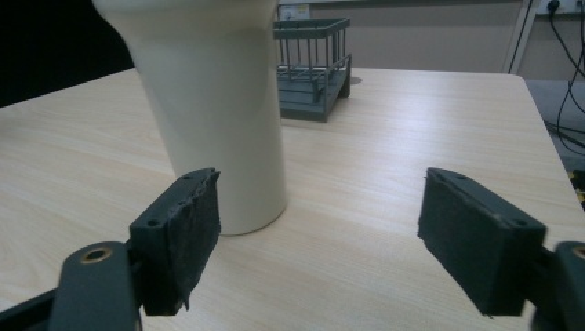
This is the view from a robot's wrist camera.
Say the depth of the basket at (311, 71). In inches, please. It's about 15.4 inches away.
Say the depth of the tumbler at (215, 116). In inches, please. It's about 6.4 inches away.
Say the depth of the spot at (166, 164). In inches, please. It's about 12.1 inches away.
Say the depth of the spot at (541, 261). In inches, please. It's about 2.5 inches away.
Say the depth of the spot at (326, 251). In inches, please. It's about 7.6 inches away.
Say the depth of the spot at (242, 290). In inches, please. It's about 6.8 inches away.
